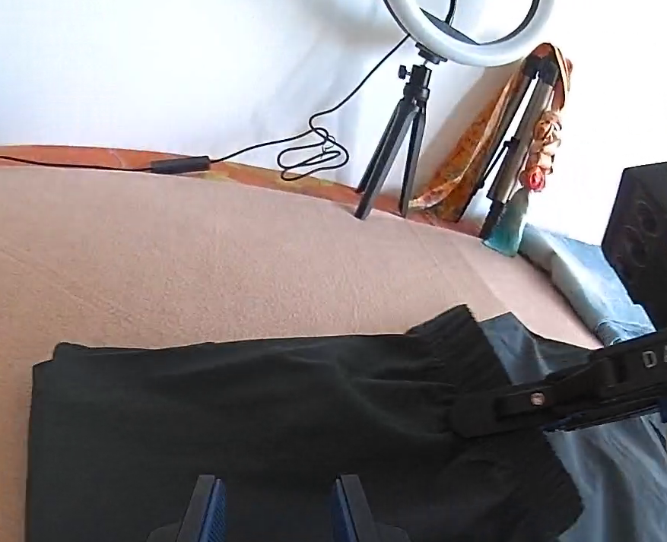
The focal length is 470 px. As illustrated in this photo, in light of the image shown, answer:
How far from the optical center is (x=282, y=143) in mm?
634

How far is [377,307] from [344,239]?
0.124 m

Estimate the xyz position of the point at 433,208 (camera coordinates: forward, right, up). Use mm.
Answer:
(721, 157, 101)

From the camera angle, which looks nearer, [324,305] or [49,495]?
[49,495]

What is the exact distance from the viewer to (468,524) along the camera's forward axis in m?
0.189

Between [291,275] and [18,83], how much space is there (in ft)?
1.509

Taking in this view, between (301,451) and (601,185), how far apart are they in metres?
0.837

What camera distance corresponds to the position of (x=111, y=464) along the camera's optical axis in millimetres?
180

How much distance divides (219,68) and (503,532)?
1.907ft

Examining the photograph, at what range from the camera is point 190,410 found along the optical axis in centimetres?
22.0

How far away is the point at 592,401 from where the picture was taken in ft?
0.532

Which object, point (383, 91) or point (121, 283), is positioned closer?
point (121, 283)

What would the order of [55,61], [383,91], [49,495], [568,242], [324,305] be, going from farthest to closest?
1. [568,242]
2. [383,91]
3. [55,61]
4. [324,305]
5. [49,495]

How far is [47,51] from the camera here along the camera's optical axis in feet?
1.547

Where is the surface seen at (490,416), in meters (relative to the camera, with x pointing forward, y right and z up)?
(0.201, 0.074, -0.064)

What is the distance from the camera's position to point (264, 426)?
221mm

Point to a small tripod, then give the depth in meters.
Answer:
[416,89], 0.546 meters

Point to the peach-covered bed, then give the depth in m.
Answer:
(136,259), 0.349 m

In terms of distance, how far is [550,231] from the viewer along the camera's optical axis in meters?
0.824
